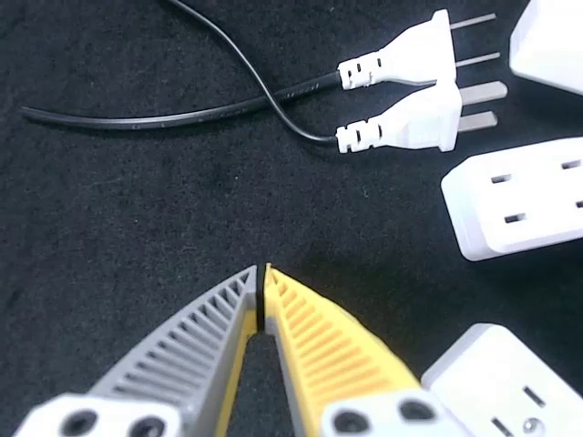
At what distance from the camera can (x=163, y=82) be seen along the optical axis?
0.162m

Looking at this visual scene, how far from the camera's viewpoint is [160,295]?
0.486 ft

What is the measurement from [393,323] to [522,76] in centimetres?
9.1

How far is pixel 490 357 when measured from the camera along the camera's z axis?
0.115 m

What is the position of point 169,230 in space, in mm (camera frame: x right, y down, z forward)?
(-41, 6, 152)

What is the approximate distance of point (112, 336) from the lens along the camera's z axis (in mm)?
147

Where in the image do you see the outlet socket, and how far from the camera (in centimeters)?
[518,196], 11.7 centimeters

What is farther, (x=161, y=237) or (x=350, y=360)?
(x=161, y=237)

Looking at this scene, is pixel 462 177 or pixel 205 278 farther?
pixel 205 278

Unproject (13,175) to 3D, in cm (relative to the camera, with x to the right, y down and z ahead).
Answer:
(-10.5, -1.5, 16.2)

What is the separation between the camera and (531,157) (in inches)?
4.69

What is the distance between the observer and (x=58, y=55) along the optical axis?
0.169 m

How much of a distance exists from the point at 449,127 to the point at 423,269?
4.8 centimetres

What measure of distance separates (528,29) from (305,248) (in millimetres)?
100

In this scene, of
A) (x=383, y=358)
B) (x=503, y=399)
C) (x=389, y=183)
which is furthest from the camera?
(x=389, y=183)

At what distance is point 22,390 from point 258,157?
0.119 metres

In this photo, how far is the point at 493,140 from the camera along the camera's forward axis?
0.145m

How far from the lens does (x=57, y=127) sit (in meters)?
0.164
